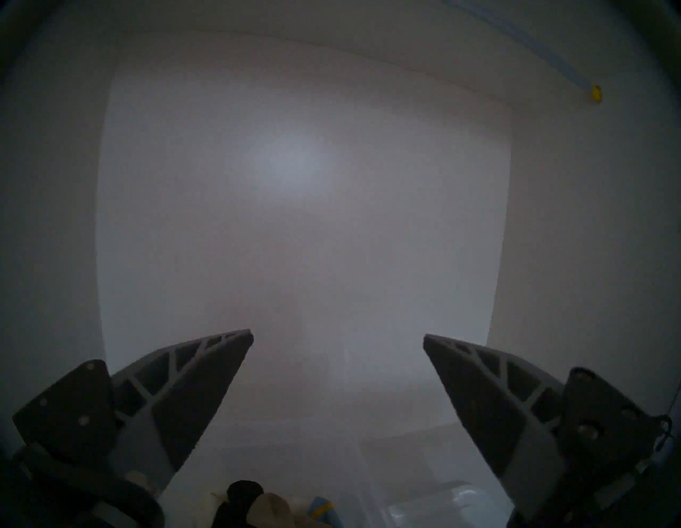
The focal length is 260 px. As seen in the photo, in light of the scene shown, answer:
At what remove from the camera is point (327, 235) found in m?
0.56

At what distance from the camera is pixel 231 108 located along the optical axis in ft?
1.55

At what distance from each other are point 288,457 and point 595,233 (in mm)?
852

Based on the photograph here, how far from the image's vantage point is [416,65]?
0.53 m

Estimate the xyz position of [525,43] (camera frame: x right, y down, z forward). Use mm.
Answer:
(352, -412, 373)

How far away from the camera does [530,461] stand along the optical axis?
51 millimetres

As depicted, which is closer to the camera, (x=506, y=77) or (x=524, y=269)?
(x=506, y=77)

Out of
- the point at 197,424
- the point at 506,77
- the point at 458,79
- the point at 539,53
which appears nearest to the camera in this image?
the point at 197,424

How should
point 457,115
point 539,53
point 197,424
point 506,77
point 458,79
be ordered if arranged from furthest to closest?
point 457,115 > point 458,79 > point 506,77 > point 539,53 > point 197,424

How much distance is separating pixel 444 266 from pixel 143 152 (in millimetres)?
717

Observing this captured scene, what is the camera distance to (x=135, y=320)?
0.48 m

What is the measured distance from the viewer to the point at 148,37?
15.65 inches

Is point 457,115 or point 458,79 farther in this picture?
point 457,115

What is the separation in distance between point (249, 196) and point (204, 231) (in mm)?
112

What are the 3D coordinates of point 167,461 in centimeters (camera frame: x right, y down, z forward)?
(-4.6, 5.4, 5.7)

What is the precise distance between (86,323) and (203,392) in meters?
0.55

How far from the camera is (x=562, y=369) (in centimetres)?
49.5

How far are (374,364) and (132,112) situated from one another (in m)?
0.77

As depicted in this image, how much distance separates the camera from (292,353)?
574 millimetres

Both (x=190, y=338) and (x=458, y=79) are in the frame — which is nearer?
(x=190, y=338)

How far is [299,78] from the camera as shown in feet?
1.63

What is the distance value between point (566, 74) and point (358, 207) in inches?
21.55

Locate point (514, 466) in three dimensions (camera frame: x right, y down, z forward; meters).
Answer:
(0.046, 0.054, 0.055)
